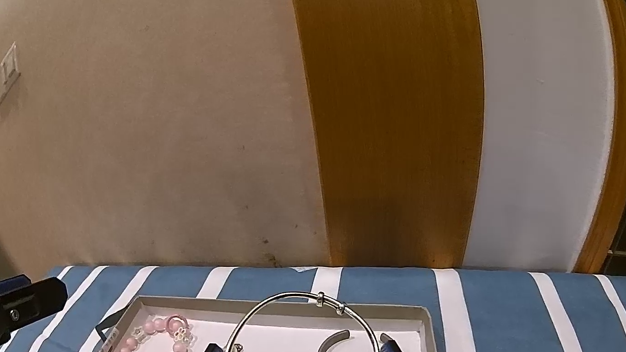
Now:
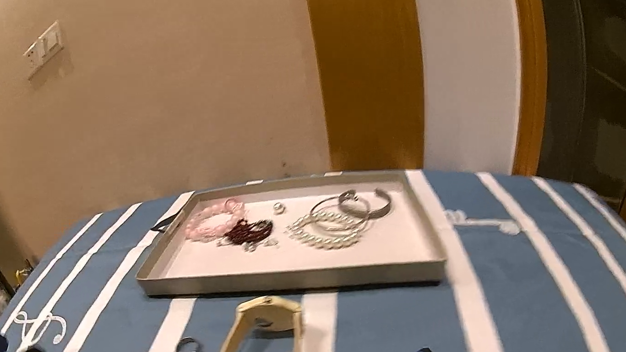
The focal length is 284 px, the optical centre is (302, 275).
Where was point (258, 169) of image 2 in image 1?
[232, 243]
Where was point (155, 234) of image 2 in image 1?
[97, 341]
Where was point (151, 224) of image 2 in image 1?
[97, 320]
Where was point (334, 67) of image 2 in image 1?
[337, 102]
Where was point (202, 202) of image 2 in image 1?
[146, 307]
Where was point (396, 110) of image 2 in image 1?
[434, 178]
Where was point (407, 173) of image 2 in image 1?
[438, 280]
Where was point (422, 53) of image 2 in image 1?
[484, 84]
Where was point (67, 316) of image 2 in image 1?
out of view
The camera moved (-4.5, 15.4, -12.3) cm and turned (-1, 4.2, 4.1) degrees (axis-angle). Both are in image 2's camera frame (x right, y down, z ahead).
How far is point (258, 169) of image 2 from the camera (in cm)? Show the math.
In image 1: (232, 243)
Lens distortion: too large to triangulate
Depth ≈ 49.3 cm
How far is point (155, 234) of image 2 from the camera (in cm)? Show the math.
In image 1: (97, 341)
Lens distortion: too large to triangulate
Depth ≈ 37.8 cm
